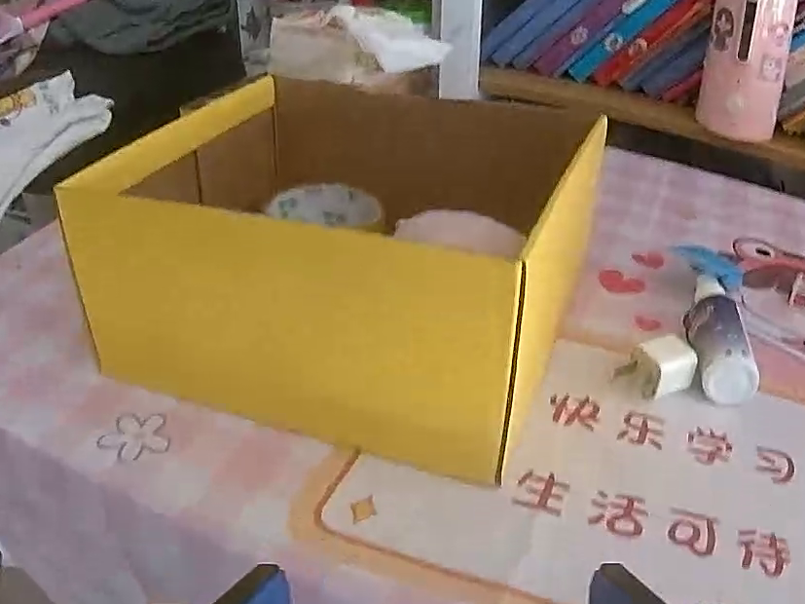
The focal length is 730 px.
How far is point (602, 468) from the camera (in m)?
0.35
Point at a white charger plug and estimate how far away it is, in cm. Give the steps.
Location: (662, 368)
Edges: (650, 339), (667, 395)
Size in the image = sqrt((667 - 650)**2 + (395 - 339)**2) = 59 px
Actual size ~ 3.2 cm
Distance from the camera = focal length * actual size / size in the image = 730 * 3.2 / 59 = 39.6 cm
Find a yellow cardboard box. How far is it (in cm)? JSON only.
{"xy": [305, 332], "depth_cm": 31.6}
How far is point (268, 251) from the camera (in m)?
0.29
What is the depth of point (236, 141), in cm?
45.4
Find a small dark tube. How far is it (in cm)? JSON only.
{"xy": [718, 342], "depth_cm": 38.7}
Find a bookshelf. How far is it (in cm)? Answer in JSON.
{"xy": [801, 30], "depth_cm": 62.3}
